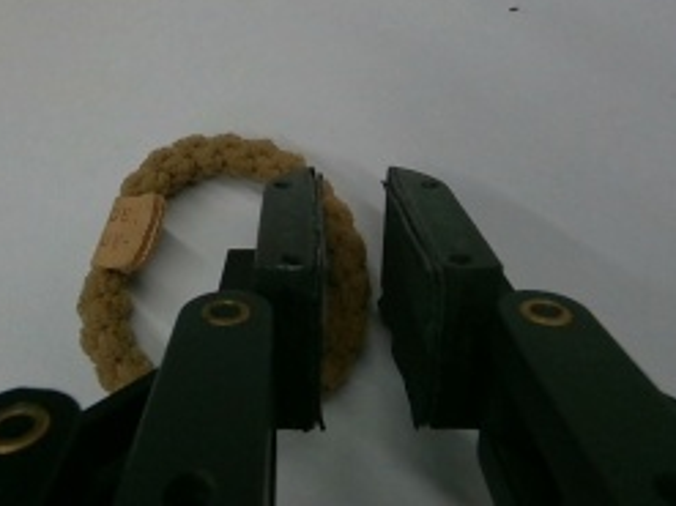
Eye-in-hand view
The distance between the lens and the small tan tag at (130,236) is 0.12 metres.
